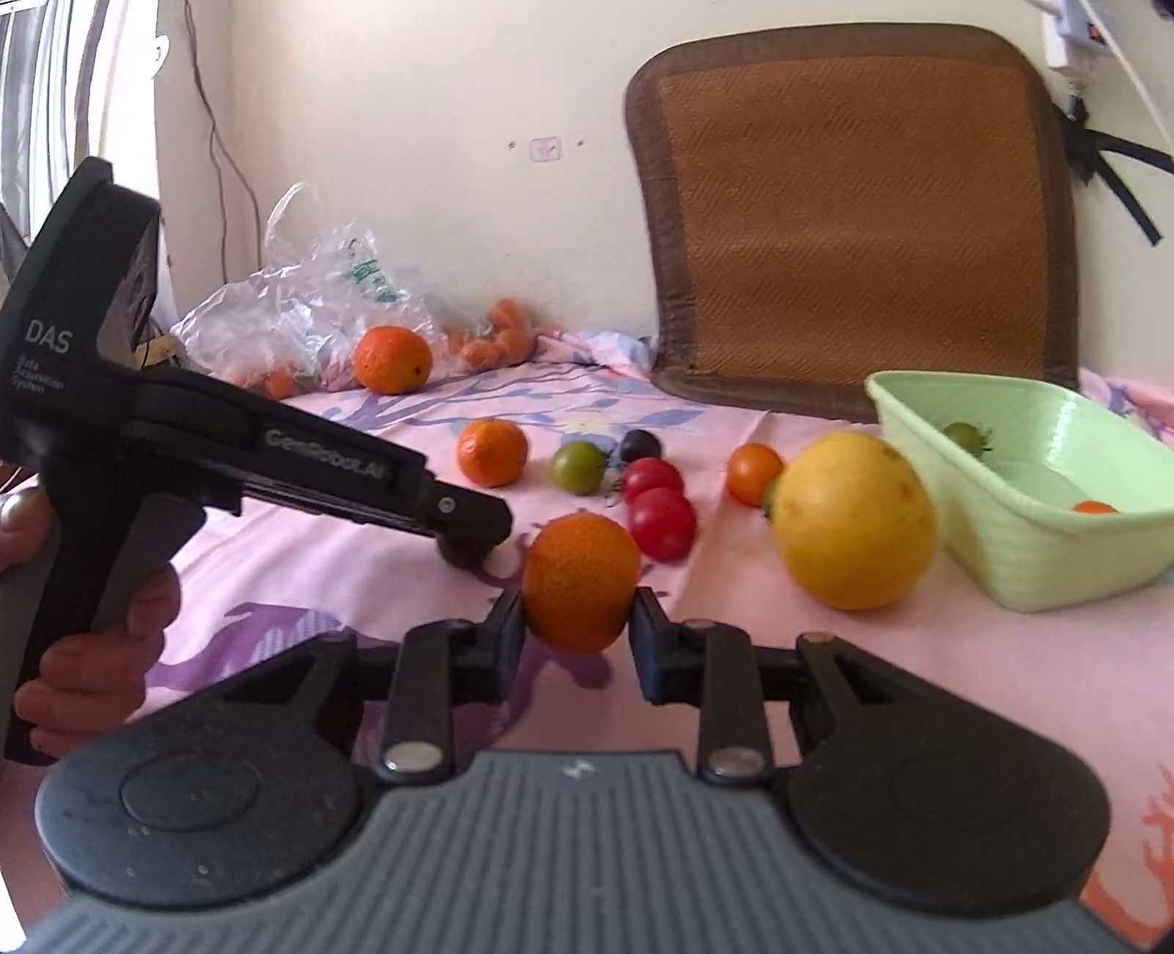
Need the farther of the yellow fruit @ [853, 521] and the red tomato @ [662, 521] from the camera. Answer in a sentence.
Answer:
That's the red tomato.
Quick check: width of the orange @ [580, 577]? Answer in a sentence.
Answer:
I'd estimate 0.026 m.
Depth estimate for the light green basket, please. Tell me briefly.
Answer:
Around 0.146 m.
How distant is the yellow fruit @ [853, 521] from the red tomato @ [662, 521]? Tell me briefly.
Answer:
Looks like 0.078 m.
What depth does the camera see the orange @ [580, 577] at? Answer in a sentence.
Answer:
The camera is 0.121 m from the orange @ [580, 577].
